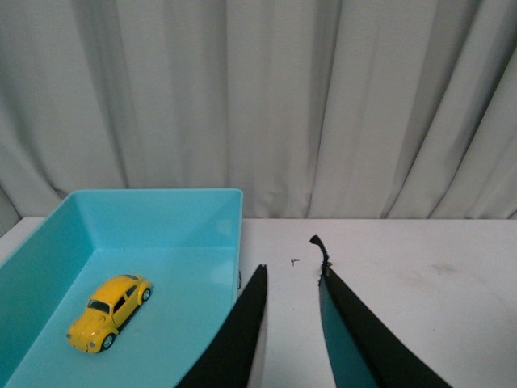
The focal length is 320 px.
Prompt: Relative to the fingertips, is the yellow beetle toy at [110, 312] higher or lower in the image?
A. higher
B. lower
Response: B.

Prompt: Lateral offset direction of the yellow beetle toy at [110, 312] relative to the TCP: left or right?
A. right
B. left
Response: B.

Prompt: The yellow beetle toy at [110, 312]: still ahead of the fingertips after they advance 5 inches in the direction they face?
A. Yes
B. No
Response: A.

